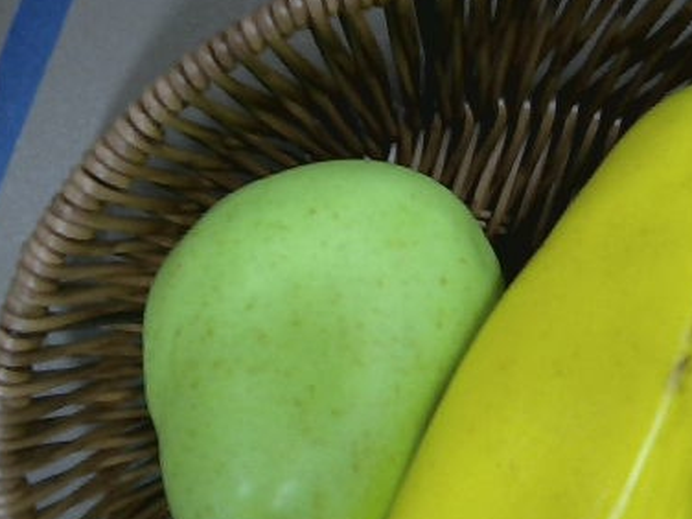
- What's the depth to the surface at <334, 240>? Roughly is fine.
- The depth is 15 centimetres.
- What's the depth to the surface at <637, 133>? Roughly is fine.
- The depth is 15 centimetres.
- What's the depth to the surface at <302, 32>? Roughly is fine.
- The depth is 17 centimetres.
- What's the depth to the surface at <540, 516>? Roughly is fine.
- The depth is 12 centimetres.
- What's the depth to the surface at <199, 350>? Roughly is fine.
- The depth is 15 centimetres.
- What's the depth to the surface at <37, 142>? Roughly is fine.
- The depth is 20 centimetres.
